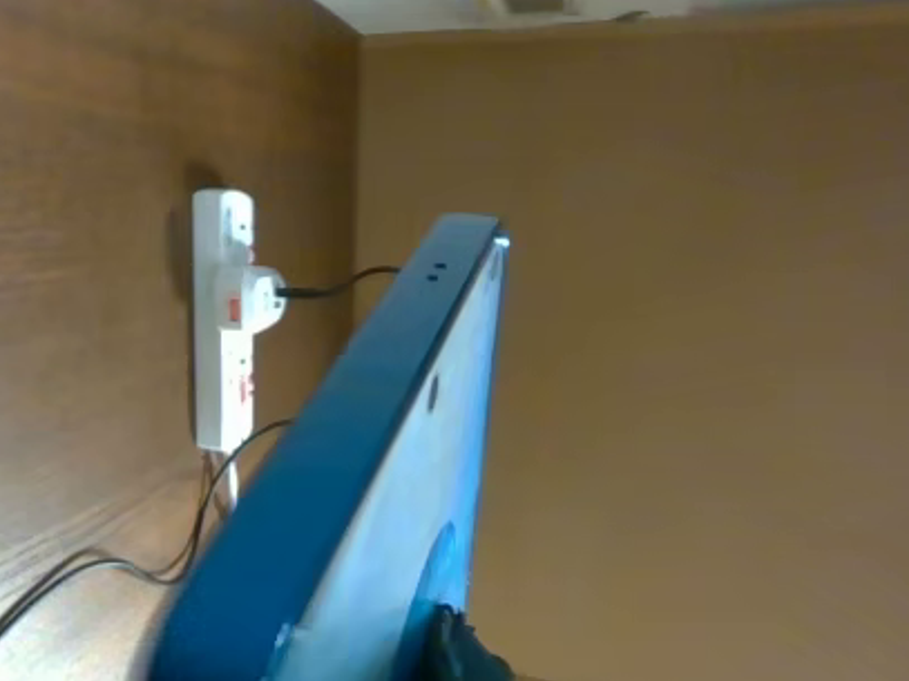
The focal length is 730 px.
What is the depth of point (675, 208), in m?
0.801
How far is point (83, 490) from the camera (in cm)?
45.9
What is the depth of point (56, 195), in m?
0.412
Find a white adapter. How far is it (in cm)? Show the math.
Location: (237, 311)
Opposite edges: (238, 190), (238, 445)
Apparent size = 445 − 190 = 255 px
True size ≈ 20.7 cm
Depth = focal length × true size ÷ apparent size = 730 × 20.7 ÷ 255 = 59.3 cm
